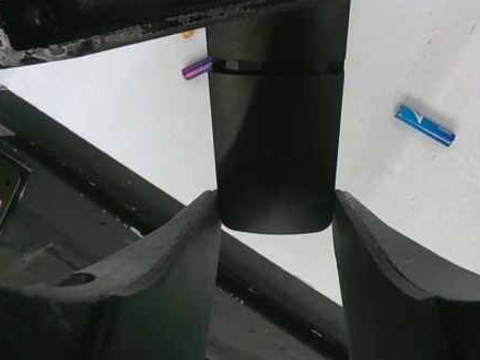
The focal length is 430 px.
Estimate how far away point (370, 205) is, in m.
0.32
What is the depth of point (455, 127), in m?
0.30
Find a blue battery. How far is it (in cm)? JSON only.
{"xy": [407, 115], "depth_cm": 29.8}
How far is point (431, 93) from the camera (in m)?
0.30
